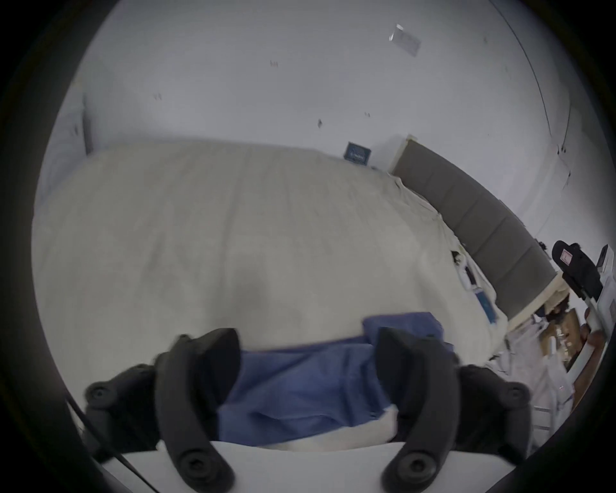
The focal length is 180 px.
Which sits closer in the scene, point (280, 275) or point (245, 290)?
point (245, 290)

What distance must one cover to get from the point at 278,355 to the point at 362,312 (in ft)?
0.591

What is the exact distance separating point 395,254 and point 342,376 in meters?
0.367

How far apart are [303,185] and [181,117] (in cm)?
86.7

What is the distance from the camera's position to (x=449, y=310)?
39.0 cm

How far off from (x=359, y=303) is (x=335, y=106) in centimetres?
106.0

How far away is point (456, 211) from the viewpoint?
0.674 m

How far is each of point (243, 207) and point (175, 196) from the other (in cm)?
19.7

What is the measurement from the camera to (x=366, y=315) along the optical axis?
32.4cm

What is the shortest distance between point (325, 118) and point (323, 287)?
1.003 m

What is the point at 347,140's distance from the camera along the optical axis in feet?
3.340

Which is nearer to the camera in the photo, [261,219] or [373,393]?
[373,393]

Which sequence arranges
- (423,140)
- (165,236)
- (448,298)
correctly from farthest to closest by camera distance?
(423,140), (448,298), (165,236)

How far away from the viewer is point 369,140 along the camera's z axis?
103.6 cm

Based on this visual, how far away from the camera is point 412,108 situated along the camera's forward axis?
86.8 cm

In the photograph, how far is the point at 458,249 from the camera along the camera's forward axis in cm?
61.4

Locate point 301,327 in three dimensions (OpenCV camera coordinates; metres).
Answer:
(-0.012, 0.131, 0.277)

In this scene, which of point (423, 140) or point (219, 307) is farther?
point (423, 140)

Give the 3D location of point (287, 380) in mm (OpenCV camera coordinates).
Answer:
(-29, 186, 209)

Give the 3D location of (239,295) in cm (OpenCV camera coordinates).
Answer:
(-11.4, 8.0, 28.1)

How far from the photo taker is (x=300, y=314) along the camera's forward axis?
29.2 centimetres

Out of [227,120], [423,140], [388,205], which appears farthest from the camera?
[423,140]

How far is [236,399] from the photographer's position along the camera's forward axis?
170 mm
